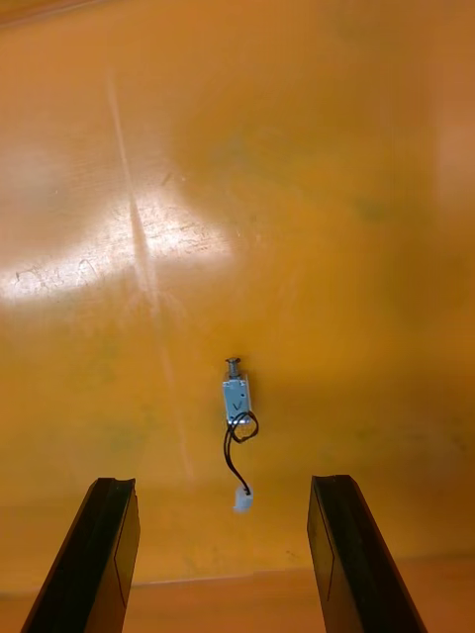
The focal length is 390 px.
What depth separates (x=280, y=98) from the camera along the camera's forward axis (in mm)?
154

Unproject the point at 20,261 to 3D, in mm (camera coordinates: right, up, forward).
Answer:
(-94, 20, 174)

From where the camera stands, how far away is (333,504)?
3.44 inches

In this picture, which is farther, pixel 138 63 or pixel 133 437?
pixel 133 437

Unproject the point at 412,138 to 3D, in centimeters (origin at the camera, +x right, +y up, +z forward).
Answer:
(7.3, 6.6, 15.2)

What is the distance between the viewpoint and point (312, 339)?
0.558ft

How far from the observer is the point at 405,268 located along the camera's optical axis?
6.35 inches

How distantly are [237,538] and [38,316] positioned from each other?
0.145m

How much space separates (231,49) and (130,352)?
0.133 metres

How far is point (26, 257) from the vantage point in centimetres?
17.4

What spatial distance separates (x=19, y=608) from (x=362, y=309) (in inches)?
9.31

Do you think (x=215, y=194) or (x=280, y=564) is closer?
(x=215, y=194)

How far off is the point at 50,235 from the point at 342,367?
5.56 inches

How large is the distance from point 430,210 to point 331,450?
0.113 m

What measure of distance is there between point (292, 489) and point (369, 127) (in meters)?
0.163

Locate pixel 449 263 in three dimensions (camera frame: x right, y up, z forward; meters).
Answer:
(0.091, 0.018, 0.159)

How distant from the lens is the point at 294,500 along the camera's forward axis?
0.606 feet

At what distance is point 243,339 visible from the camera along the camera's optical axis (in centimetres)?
17.3

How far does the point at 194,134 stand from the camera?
6.25 inches

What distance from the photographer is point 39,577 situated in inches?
8.08
